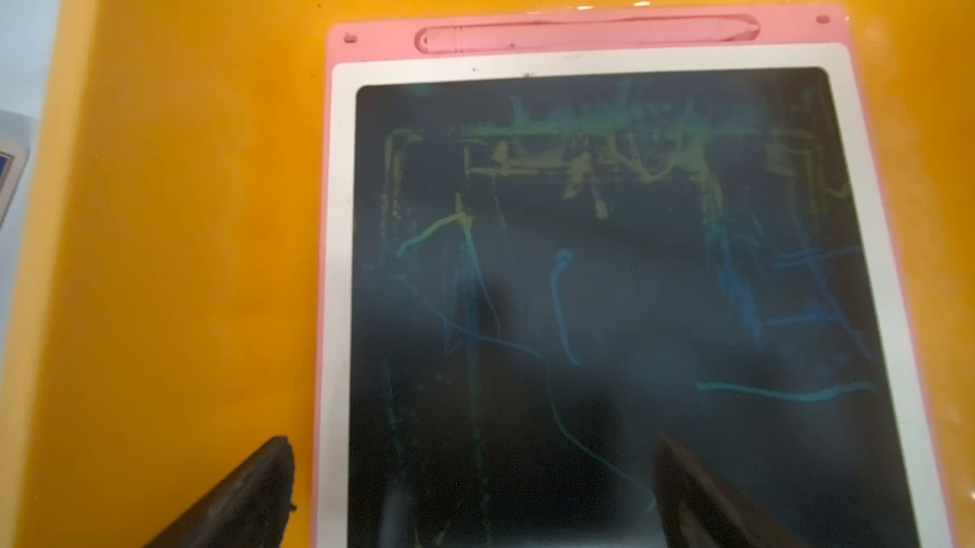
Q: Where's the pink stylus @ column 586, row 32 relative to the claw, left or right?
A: right
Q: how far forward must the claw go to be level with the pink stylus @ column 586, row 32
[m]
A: 0.089 m
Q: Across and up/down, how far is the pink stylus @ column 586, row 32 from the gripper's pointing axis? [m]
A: right: 0.040 m, up: 0.093 m
